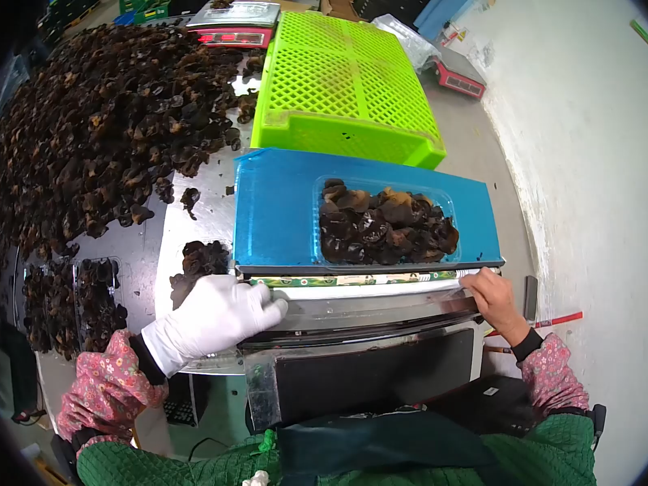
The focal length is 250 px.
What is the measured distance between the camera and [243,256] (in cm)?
30.4

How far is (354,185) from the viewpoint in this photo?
34.4cm

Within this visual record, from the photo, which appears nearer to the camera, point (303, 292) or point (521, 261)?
point (303, 292)

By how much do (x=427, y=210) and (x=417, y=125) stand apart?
0.229m

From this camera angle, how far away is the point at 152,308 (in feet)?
1.270

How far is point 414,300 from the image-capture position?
36.9cm

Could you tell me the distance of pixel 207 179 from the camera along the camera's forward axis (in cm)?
48.8

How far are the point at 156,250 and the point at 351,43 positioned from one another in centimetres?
66.4

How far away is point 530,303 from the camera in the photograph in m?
0.646

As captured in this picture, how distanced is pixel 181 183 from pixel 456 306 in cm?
60.7

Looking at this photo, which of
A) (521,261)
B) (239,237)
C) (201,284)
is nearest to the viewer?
(201,284)

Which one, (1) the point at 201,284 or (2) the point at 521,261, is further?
(2) the point at 521,261

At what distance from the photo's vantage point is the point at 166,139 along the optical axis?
0.439 meters

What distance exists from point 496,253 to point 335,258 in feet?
1.150

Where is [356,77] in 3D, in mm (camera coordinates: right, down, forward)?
(65, -353, 442)

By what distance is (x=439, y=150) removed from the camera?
0.439 meters

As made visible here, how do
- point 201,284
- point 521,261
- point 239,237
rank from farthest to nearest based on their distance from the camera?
point 521,261 → point 239,237 → point 201,284

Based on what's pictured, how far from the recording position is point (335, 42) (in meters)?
0.471

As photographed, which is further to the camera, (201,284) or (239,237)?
(239,237)

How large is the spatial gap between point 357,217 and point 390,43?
61.7cm

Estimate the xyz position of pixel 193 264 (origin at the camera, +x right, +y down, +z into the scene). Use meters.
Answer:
(-0.234, 0.037, 0.402)

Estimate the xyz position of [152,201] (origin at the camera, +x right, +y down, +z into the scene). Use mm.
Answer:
(-368, -87, 434)

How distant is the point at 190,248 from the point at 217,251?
0.058 m
